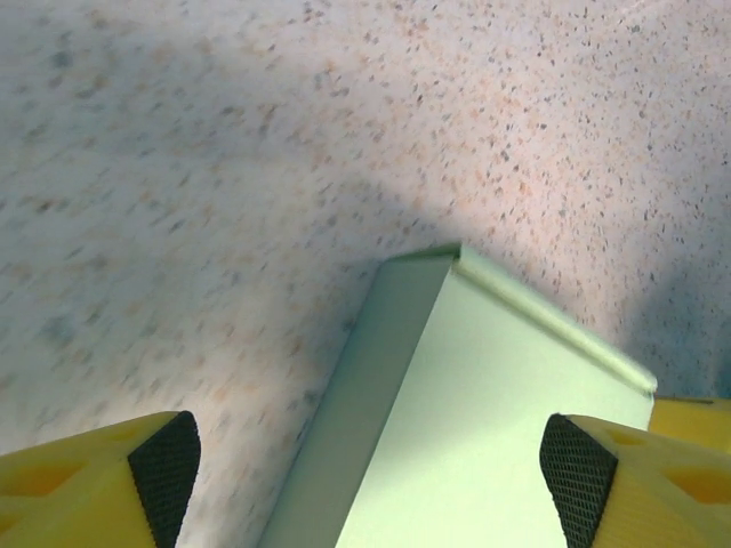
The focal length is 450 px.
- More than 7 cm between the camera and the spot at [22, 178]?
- yes
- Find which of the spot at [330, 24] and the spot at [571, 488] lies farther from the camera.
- the spot at [330, 24]
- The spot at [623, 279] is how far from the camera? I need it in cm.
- 21.7 cm
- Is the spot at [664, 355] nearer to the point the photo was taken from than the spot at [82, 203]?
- no
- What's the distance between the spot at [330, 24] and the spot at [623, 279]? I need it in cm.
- 17.7 cm
